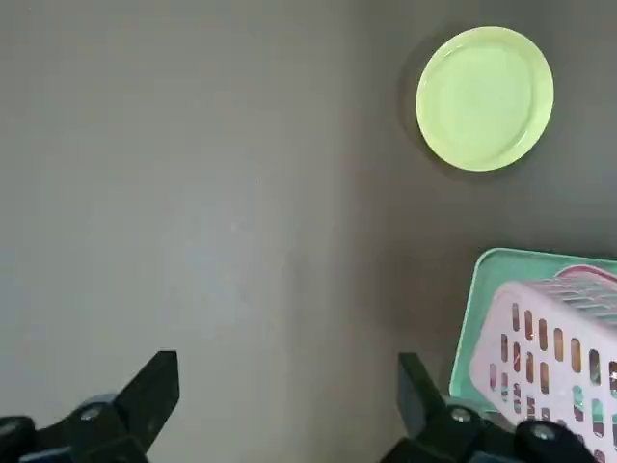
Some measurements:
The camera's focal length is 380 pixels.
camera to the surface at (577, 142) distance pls 0.528 metres.
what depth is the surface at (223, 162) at 0.530 metres.
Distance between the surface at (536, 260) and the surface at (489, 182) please 0.141 metres.
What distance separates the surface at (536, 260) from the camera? 0.556 metres.
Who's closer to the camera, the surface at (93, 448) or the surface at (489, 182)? The surface at (93, 448).
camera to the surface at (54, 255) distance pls 0.553 metres.
